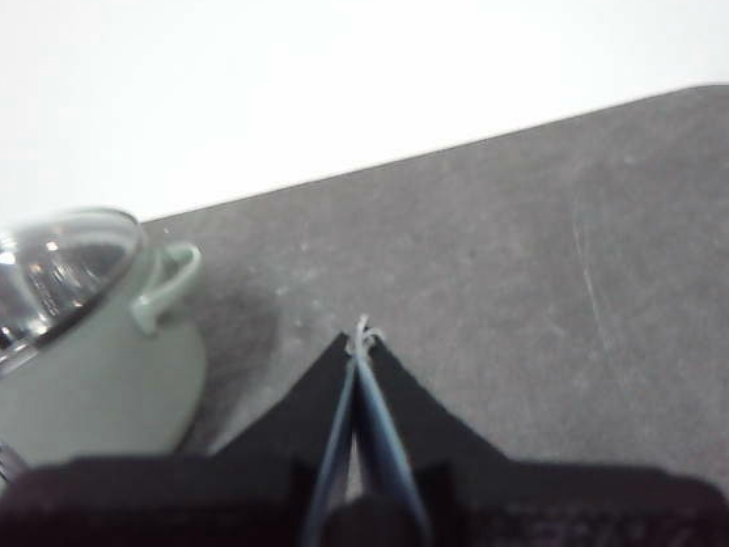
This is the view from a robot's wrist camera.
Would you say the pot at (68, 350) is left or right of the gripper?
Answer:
left
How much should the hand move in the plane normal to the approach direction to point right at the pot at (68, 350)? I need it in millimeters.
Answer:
left 159 mm, down 104 mm
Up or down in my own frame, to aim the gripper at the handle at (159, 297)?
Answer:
down
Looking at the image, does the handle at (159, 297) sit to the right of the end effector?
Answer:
no
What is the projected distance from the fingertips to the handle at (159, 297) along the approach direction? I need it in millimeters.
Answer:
approximately 209 mm
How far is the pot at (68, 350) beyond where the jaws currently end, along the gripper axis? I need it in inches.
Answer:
approximately 6.3 in
